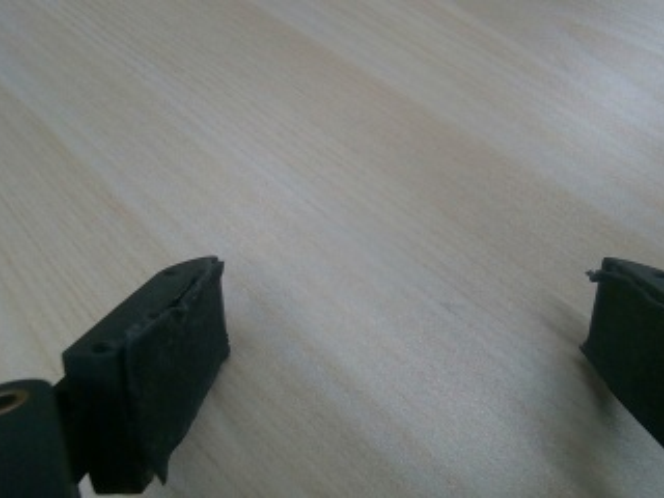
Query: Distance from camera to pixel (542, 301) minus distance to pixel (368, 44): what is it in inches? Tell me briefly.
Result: Around -1.9 inches, I think.
